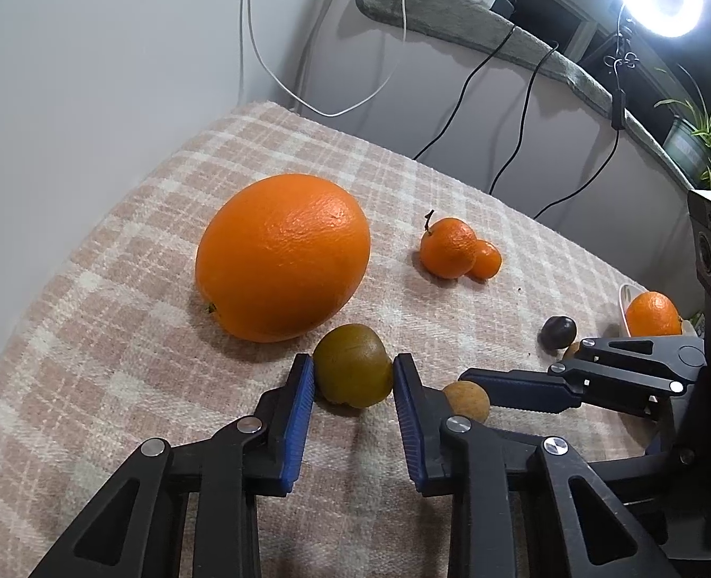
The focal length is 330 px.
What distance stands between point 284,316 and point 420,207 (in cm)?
16.4

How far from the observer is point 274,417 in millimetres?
83

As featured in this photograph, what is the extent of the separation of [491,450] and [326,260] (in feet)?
0.26

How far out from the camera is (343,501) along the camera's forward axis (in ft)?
0.33

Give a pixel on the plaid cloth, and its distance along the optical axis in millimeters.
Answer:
(96, 299), 111 millimeters

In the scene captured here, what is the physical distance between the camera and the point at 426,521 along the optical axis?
10.3cm

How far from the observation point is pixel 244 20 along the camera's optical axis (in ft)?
0.60

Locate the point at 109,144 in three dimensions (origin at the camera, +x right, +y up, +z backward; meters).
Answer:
(-0.127, 0.074, -0.120)

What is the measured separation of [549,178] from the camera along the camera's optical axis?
444 millimetres

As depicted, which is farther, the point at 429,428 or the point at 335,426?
the point at 335,426

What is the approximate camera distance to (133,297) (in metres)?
0.12

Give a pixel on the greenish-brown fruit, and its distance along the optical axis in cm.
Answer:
(354, 365), 11.4 cm

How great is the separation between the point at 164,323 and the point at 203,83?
7.06 inches

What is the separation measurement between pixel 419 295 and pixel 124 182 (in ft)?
0.61

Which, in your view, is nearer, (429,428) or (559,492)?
(559,492)

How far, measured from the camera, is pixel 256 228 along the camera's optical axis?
100mm

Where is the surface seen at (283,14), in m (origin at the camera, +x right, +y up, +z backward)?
(-0.074, 0.284, -0.241)

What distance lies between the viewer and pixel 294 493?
9.7 centimetres
